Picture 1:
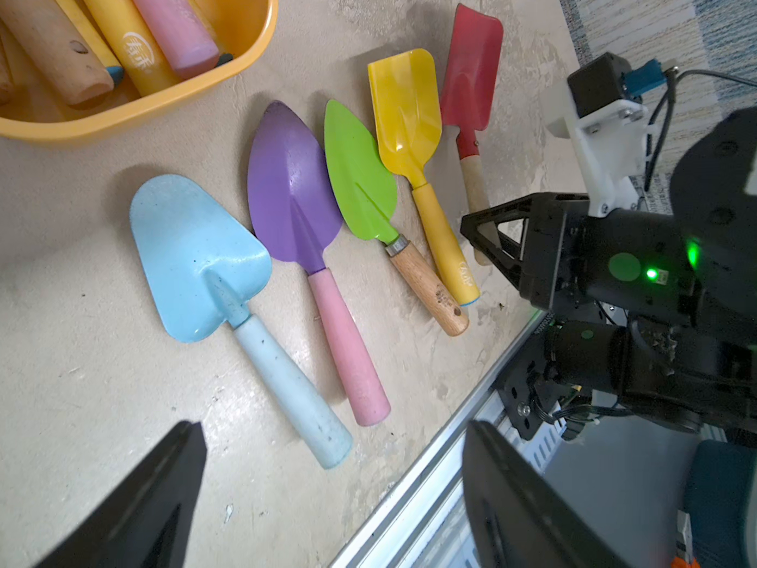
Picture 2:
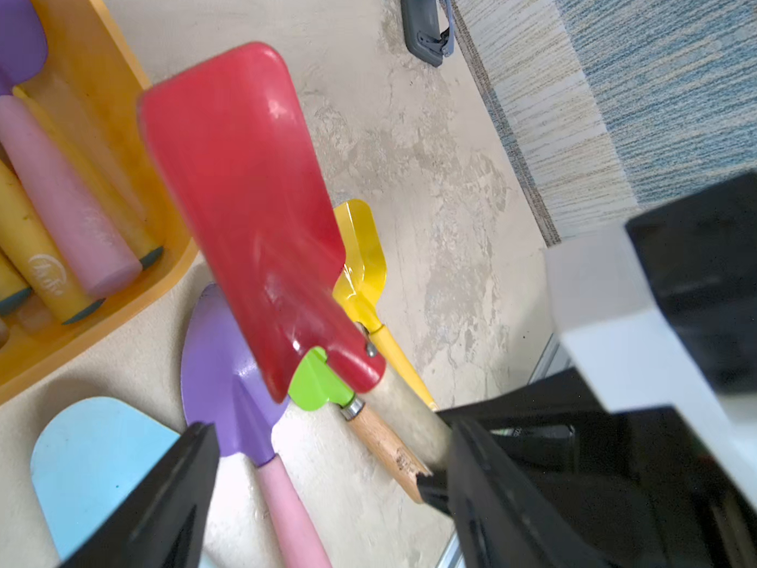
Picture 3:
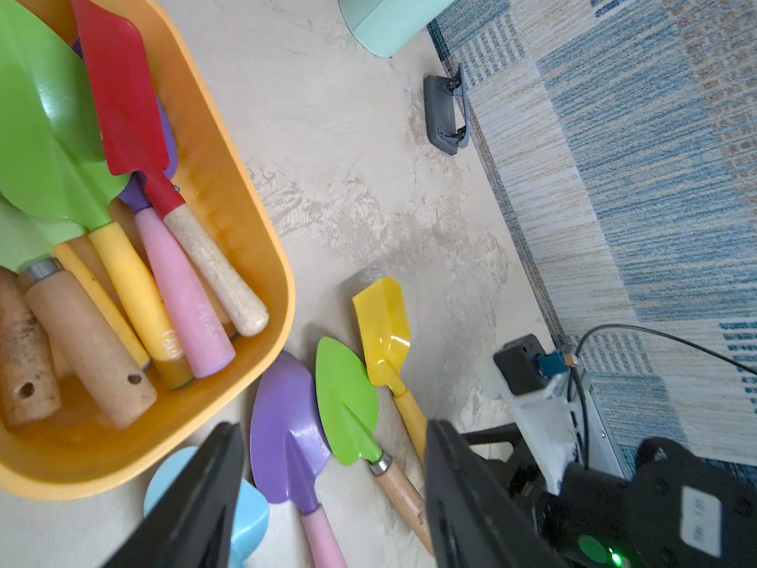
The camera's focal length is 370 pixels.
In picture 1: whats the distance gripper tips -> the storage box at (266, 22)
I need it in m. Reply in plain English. Straight-line range from the fingertips to the storage box at (266, 22): 0.184 m.
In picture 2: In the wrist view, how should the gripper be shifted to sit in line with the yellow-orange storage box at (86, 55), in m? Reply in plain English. To face the yellow-orange storage box at (86, 55) head-on, the hand should translate 0.133 m left and 0.078 m up.
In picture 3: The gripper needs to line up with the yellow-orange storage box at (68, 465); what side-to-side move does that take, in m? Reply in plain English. The sideways correction needed to align the end effector with the yellow-orange storage box at (68, 465) is 0.122 m left.
